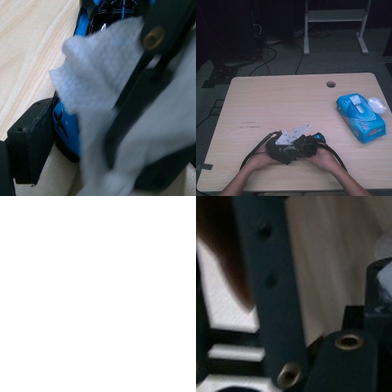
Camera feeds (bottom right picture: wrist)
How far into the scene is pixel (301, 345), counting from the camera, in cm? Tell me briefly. From where the picture was taken, pixel (301, 345) is about 7.8 centimeters away.
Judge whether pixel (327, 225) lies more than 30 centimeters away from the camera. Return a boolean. false
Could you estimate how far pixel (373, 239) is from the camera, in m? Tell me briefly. Looking through the camera, pixel (373, 239) is about 0.142 meters away.
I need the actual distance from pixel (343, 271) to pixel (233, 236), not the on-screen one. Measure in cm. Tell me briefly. The real-world distance between pixel (343, 271) and pixel (233, 236) is approximately 7.5 centimeters.
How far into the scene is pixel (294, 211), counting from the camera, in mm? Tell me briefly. Pixel (294, 211) sits 157 millimeters from the camera.
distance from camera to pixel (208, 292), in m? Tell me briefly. The z-distance from the camera to pixel (208, 292) is 0.153 meters.
